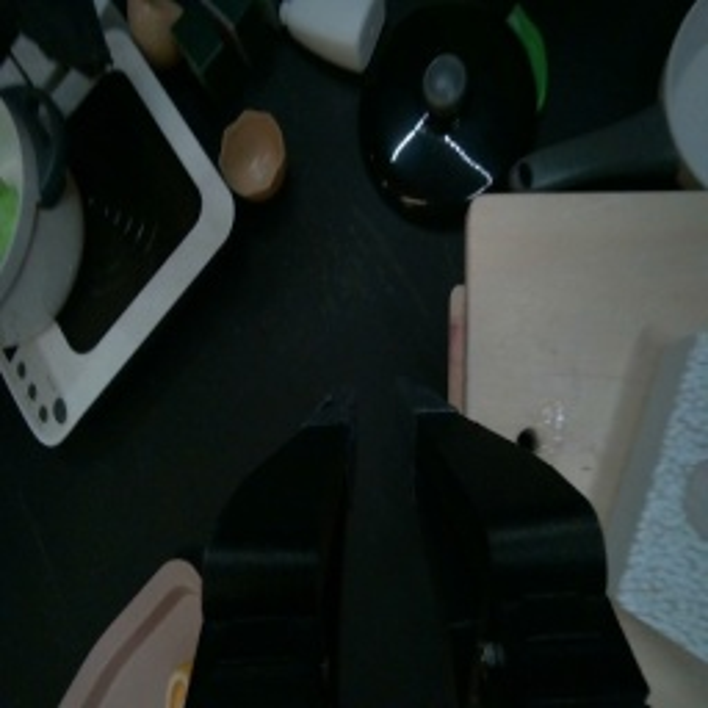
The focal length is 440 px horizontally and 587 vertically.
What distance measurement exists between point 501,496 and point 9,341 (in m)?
0.340

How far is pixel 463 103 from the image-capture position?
0.284 m

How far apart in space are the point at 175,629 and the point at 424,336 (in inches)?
8.69

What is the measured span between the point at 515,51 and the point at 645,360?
0.203m

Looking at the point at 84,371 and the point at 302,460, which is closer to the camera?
the point at 302,460

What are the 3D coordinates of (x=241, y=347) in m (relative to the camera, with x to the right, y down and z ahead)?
(-0.082, -0.003, 0.312)

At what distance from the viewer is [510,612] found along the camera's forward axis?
2.77 inches

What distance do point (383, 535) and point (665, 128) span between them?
25.3cm

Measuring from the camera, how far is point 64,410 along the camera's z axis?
0.967 feet

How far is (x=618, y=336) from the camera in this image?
16.6 centimetres

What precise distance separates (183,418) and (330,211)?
0.505ft

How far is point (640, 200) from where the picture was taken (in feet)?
0.566

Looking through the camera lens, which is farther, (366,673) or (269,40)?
(269,40)

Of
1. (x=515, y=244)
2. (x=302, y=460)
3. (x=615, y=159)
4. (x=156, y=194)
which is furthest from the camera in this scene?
(x=156, y=194)

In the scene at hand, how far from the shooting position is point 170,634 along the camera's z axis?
0.937ft

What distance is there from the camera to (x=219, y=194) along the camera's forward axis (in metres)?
0.299

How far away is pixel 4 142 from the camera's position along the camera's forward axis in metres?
0.278

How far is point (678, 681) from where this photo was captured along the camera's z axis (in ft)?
0.477

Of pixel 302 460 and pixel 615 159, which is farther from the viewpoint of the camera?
pixel 615 159

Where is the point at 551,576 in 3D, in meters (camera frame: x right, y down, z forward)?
(0.032, 0.028, 0.071)

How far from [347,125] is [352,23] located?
0.052 metres

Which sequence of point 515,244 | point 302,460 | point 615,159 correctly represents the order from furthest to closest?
point 615,159 > point 515,244 > point 302,460

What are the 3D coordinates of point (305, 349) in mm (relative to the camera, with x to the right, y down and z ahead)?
(-35, -1, 303)
